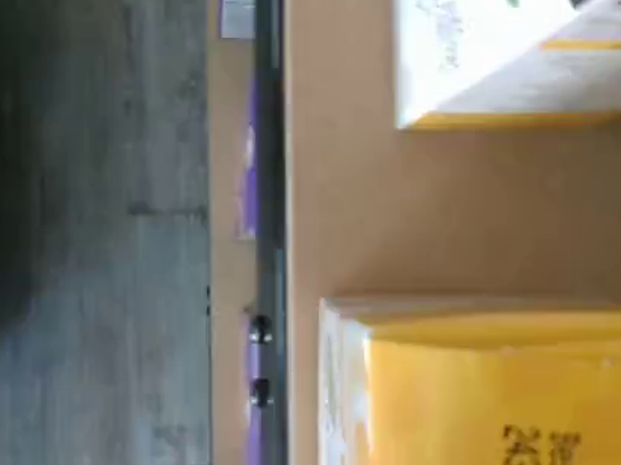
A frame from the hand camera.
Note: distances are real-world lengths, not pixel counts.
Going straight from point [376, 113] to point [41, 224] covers 29.6 inches.
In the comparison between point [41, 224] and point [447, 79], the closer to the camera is point [447, 79].
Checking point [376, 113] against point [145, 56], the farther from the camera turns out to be point [145, 56].
